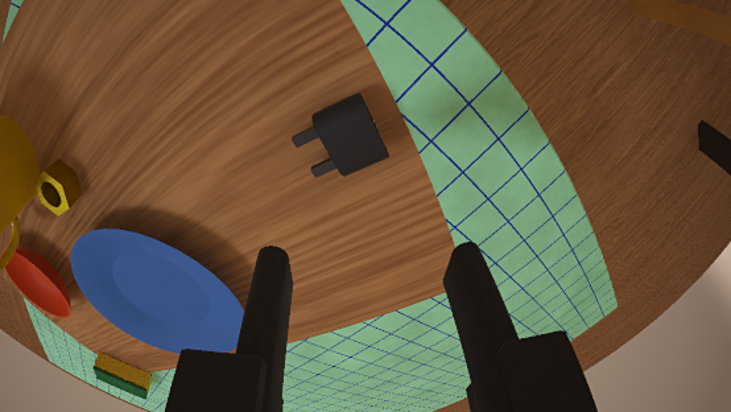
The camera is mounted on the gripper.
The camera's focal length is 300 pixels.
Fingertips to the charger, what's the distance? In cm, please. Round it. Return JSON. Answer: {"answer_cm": 8}
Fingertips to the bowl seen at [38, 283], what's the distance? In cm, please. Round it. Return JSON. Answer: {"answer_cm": 44}
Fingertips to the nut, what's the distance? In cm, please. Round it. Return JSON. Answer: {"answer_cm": 23}
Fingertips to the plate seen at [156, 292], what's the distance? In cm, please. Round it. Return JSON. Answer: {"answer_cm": 25}
